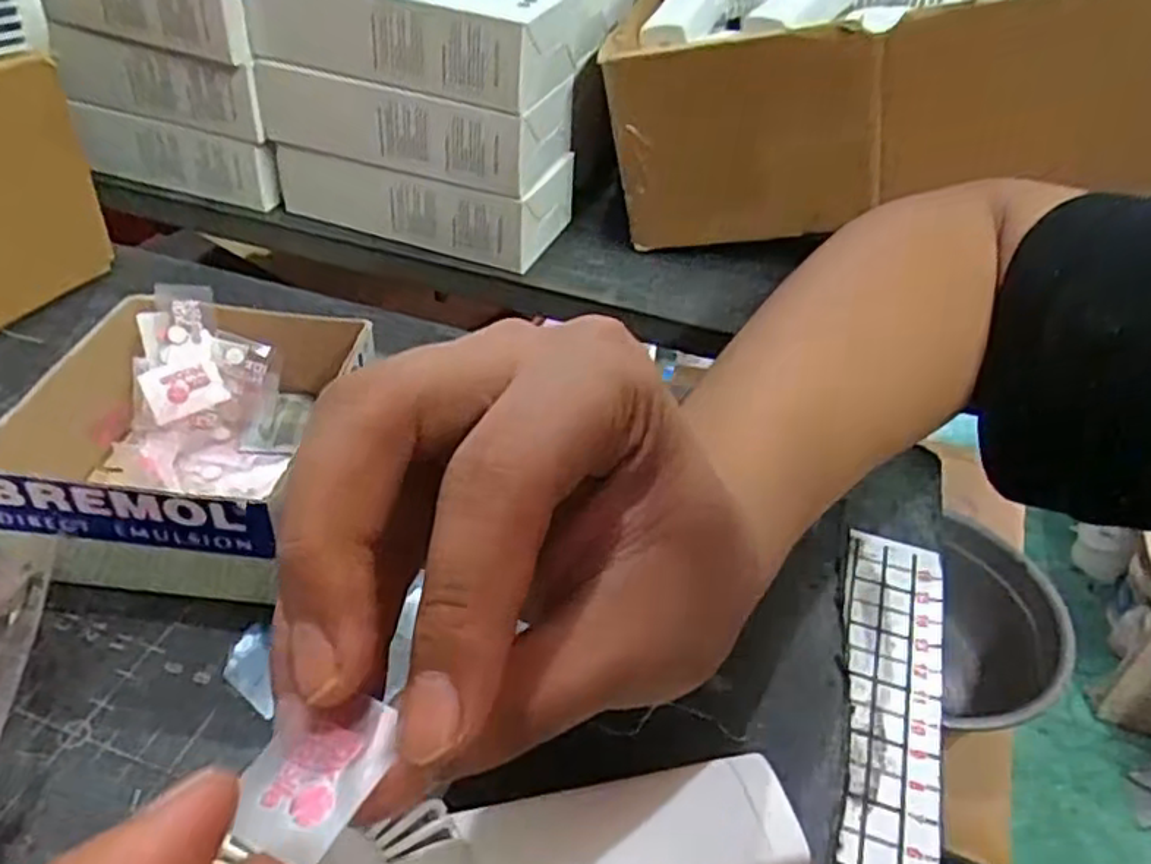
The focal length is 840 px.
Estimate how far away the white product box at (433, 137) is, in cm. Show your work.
Edges: (260, 115), (571, 133)
Real size ≈ 16.2 cm
Size in pixels = √((571 − 260)² + (133 − 115)²) = 312 px
Depth = focal length × real size / size in pixels = 840 × 16.2 / 312 = 43.6 cm
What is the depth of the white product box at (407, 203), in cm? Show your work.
Edges: (284, 206), (571, 212)
Real size ≈ 15.8 cm
Size in pixels = √((571 − 284)² + (212 − 206)²) = 287 px
Depth = focal length × real size / size in pixels = 840 × 15.8 / 287 = 46.2 cm
